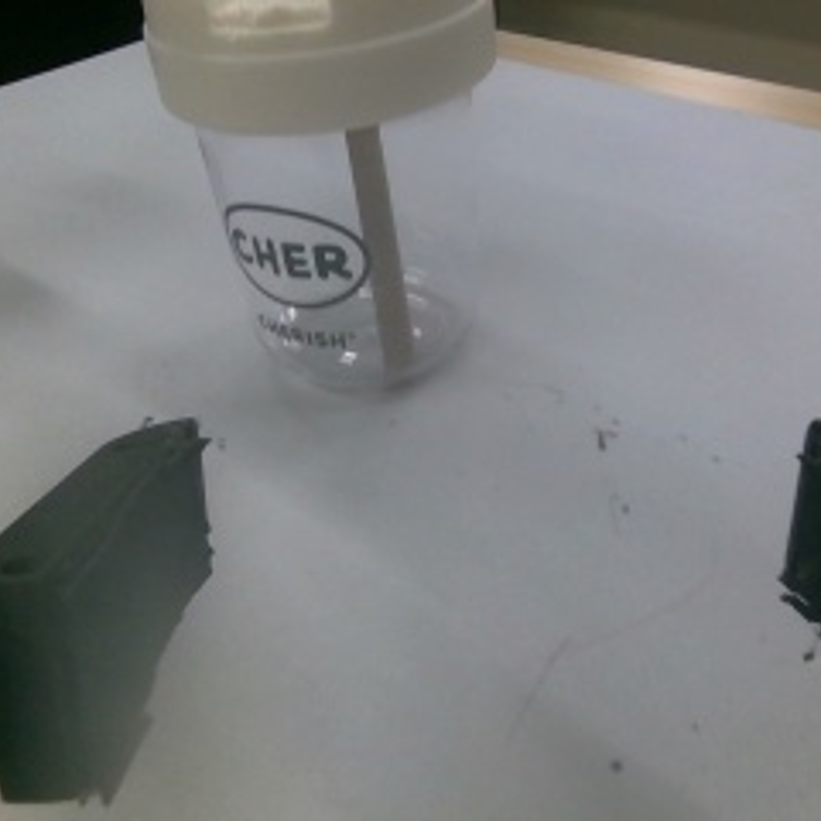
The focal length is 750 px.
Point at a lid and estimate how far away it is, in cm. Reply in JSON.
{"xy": [271, 66], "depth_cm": 14.8}
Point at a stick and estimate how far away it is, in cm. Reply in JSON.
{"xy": [364, 141], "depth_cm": 16.5}
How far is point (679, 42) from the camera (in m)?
1.39
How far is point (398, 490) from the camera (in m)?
0.20
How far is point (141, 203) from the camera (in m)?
0.33
